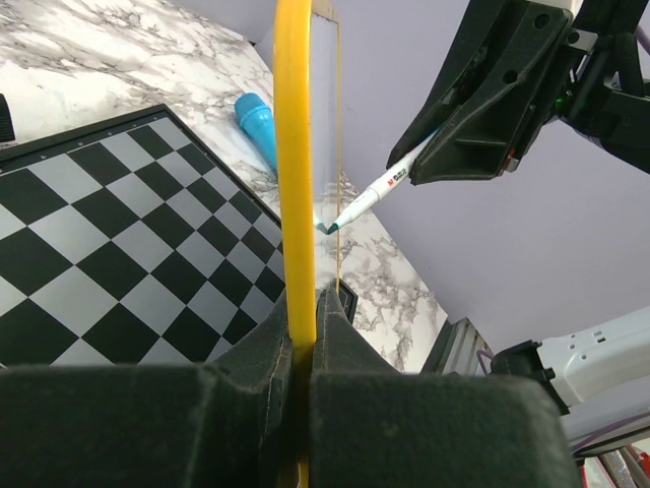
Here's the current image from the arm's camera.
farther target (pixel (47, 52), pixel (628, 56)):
pixel (47, 52)
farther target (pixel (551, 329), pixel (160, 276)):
pixel (551, 329)
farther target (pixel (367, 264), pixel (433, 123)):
pixel (367, 264)
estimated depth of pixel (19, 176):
256 millimeters
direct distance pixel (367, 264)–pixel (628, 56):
419 millimeters
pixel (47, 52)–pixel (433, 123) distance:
374 millimeters
